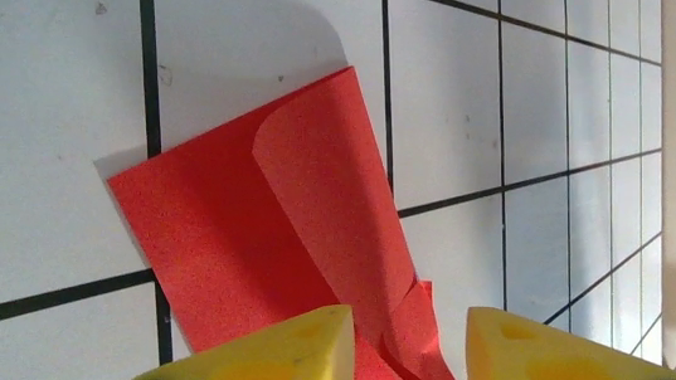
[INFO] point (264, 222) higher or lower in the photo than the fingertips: higher
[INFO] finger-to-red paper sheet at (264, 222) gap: 87 mm
